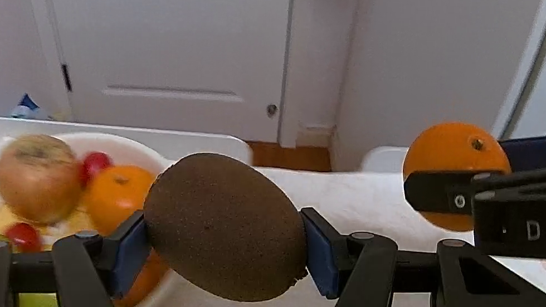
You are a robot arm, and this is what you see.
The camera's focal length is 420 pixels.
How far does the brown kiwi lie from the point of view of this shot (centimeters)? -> 12.8 centimetres
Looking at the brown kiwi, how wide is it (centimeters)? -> 5.9 centimetres
